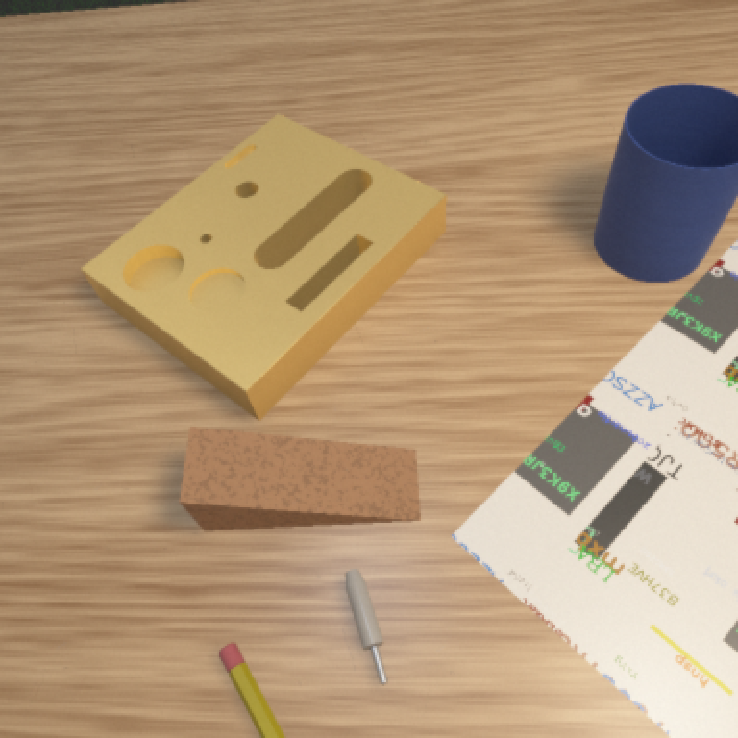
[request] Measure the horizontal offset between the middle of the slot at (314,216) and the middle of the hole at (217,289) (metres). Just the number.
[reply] 0.086
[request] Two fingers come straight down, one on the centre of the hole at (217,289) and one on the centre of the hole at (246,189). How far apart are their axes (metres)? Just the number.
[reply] 0.093
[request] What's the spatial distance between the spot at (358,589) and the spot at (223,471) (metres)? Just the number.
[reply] 0.094
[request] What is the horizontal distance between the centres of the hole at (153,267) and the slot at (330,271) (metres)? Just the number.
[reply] 0.120
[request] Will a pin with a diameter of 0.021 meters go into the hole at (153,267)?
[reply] yes
